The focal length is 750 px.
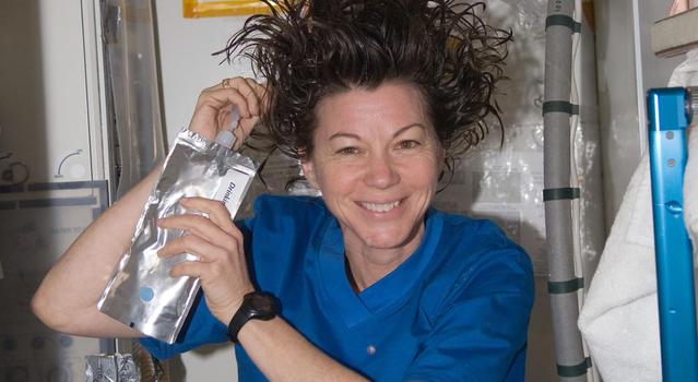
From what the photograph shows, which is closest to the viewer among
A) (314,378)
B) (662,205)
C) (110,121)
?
(662,205)

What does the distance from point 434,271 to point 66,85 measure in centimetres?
71

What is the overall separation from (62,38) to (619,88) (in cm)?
97

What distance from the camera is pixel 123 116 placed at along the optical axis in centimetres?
132

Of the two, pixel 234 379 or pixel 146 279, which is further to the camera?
pixel 234 379

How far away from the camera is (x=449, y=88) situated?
1122 mm

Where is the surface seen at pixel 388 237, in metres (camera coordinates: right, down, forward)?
(0.06, 0.07, 1.07)

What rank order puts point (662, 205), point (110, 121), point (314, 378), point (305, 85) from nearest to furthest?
1. point (662, 205)
2. point (314, 378)
3. point (305, 85)
4. point (110, 121)

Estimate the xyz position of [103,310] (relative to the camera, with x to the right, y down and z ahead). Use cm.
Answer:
(-34, 16, 103)

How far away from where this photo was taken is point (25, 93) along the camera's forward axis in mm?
1316

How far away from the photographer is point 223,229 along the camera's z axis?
3.22 feet

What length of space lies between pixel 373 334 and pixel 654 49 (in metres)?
0.56

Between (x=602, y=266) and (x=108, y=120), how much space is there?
0.89 m

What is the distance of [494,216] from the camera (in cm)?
146

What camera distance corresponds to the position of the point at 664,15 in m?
1.01

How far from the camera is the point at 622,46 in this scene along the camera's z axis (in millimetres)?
1270

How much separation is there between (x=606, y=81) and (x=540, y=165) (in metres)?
0.20

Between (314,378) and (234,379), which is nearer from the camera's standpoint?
(314,378)

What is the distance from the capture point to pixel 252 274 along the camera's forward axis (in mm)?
1184

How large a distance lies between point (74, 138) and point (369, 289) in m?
0.59

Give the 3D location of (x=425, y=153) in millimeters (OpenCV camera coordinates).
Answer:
(108, -53, 1063)

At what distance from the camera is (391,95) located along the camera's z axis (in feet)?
3.45

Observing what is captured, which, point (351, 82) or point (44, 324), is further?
point (44, 324)
